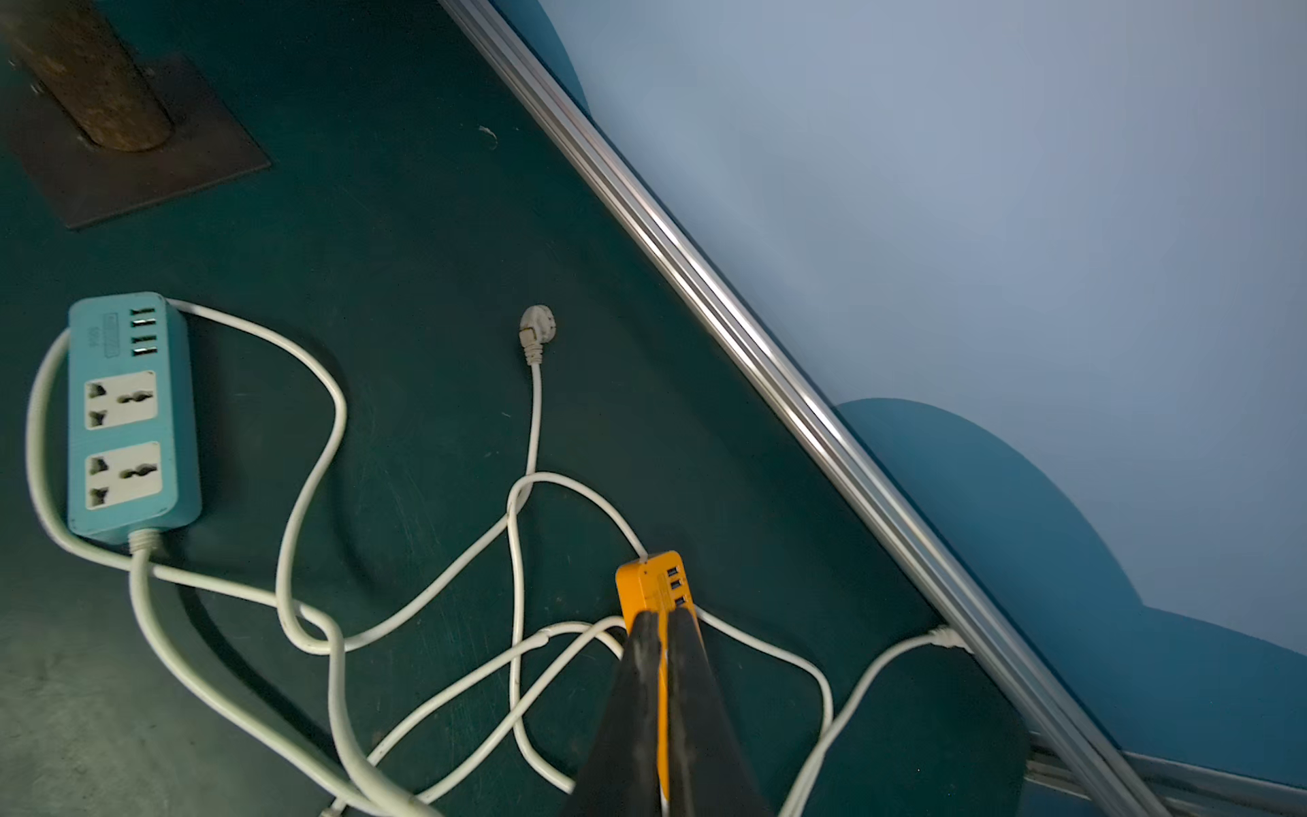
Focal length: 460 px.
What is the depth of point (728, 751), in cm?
6.3
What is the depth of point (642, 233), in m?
0.478
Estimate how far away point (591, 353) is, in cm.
48.3
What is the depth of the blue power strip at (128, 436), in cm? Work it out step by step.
Real span: about 16.2 cm
Endpoints: (119, 294), (135, 529)
Apparent span = sqrt((135 - 119)^2 + (529 - 294)^2) = 236 px
Depth = focal length * real span / apparent span = 460 * 16.2 / 236 = 31.6 cm
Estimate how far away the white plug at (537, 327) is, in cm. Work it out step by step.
Real span: about 5.5 cm
Endpoints: (537, 305), (537, 363)
Apparent span = 363 - 305 = 58 px
Depth = focal length * real span / apparent span = 460 * 5.5 / 58 = 43.6 cm
